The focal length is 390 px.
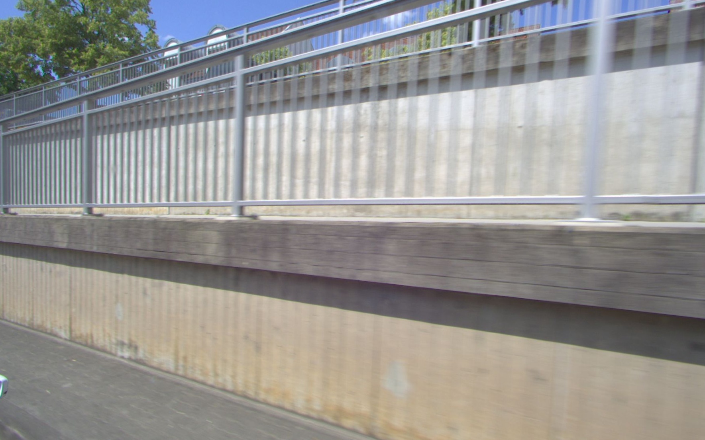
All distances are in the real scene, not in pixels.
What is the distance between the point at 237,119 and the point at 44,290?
377 centimetres

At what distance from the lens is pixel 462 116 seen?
2218 millimetres

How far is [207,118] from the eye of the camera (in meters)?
3.28

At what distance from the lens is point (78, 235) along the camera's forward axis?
4.18m

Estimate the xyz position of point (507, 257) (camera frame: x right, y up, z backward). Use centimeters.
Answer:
(75, -17, -189)

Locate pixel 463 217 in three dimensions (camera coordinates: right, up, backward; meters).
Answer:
(1.63, 0.04, -5.73)

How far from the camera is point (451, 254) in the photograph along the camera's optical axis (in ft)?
6.69

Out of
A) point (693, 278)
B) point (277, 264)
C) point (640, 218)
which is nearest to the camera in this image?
point (693, 278)

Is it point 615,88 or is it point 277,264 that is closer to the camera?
point 615,88

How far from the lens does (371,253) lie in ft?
7.53

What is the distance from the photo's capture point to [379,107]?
245cm

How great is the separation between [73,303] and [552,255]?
16.3 feet

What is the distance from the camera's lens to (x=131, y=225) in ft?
11.9

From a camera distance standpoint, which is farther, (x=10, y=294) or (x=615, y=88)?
(x=10, y=294)

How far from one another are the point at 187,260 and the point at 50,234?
2520 millimetres

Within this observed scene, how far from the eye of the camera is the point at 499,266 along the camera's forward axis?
191cm

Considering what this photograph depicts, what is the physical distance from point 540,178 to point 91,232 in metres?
5.33

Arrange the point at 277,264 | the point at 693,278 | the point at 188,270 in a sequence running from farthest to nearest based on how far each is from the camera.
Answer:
1. the point at 188,270
2. the point at 277,264
3. the point at 693,278

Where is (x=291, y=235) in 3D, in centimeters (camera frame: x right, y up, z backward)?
(-40, -10, -260)

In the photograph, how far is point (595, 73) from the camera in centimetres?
176

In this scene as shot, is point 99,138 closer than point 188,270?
No

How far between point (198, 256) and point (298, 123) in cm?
129

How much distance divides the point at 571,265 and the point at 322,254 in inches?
54.6
